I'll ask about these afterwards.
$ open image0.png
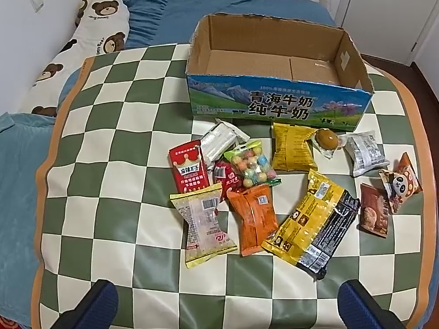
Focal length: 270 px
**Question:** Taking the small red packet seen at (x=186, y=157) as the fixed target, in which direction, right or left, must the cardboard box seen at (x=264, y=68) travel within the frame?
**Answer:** Left.

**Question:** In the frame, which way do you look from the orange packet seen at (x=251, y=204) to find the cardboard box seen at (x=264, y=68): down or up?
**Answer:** Up.

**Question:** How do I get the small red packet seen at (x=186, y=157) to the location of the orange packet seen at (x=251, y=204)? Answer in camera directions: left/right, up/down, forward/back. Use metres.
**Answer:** 0.108 metres right, 0.078 metres down, 0.008 metres back.

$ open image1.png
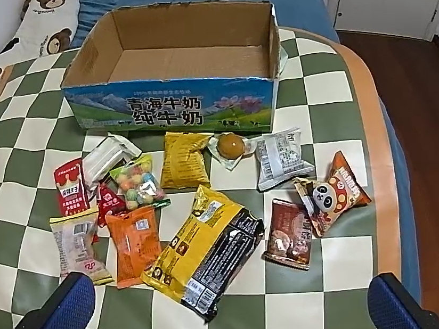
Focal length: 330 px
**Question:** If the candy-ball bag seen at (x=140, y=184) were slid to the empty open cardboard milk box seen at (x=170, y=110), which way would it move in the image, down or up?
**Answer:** Up.

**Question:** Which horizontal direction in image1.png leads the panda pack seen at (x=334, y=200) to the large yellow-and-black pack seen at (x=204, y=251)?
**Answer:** Left.

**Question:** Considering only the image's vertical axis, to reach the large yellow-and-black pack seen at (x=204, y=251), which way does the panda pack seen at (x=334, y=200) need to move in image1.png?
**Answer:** Down.

